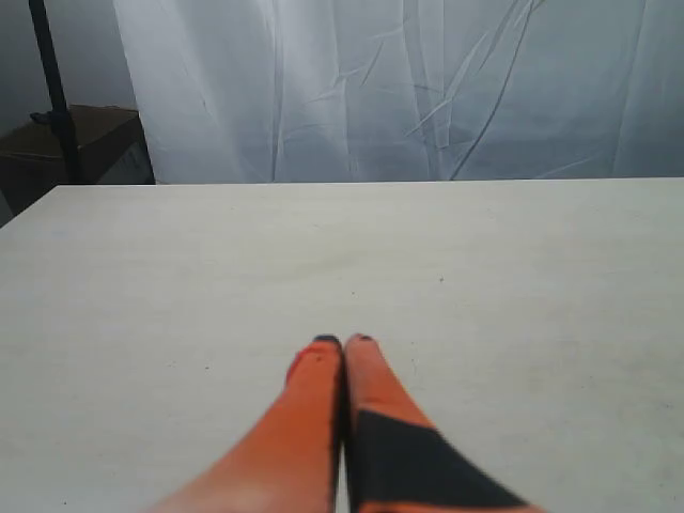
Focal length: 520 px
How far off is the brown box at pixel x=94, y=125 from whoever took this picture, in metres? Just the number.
0.882

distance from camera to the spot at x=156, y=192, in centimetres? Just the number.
67.9

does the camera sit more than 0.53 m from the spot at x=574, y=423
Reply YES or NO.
NO

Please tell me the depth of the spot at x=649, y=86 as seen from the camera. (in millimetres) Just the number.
754

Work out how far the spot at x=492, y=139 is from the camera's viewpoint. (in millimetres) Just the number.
796

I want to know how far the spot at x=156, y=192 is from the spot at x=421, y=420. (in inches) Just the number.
25.6

